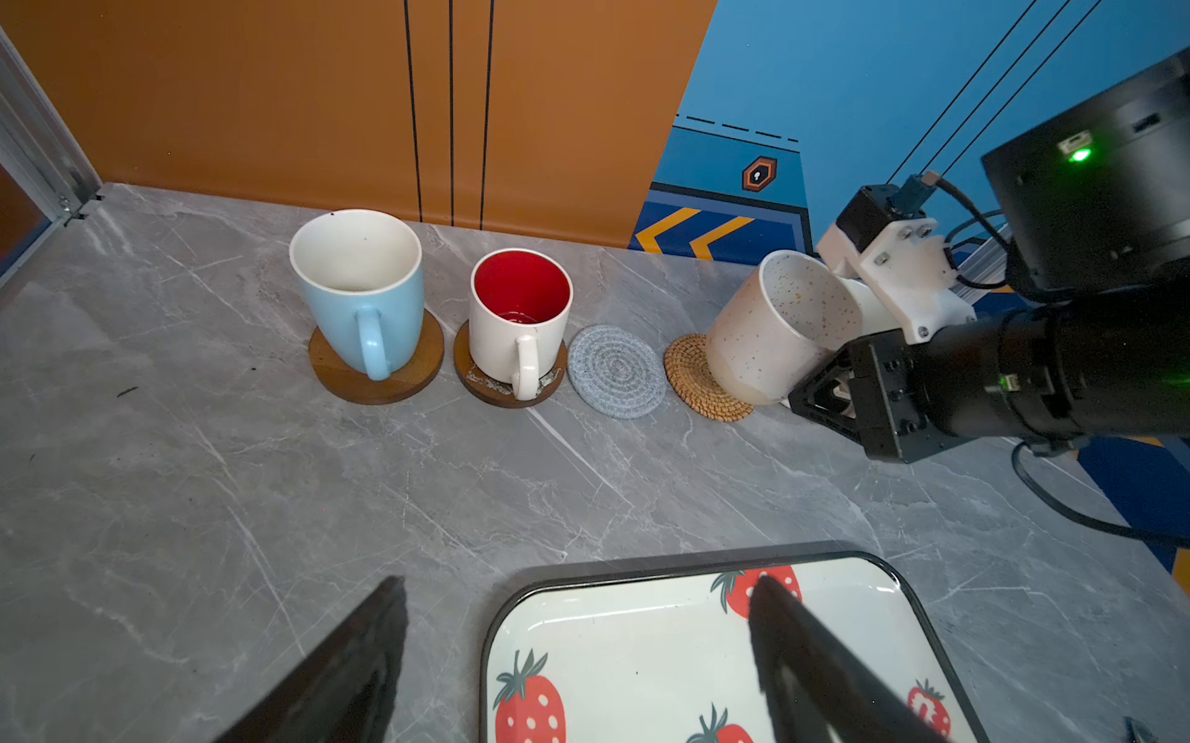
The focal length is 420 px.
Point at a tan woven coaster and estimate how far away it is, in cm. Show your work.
Location: (691, 379)
Edge pixels: (675, 340), (729, 421)
Size in the image = √((729 - 675)² + (421 - 340)²) = 97 px
True size ≈ 10.2 cm
Depth = focal length × true size / size in the image = 420 × 10.2 / 97 = 44.2 cm
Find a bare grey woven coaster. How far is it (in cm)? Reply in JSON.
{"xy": [615, 379], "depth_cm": 41.8}
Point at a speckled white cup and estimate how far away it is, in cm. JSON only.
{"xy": [772, 329], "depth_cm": 29.6}
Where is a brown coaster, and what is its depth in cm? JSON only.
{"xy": [341, 379], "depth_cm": 34.6}
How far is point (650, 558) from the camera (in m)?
0.332
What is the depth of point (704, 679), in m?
0.290
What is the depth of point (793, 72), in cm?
44.1
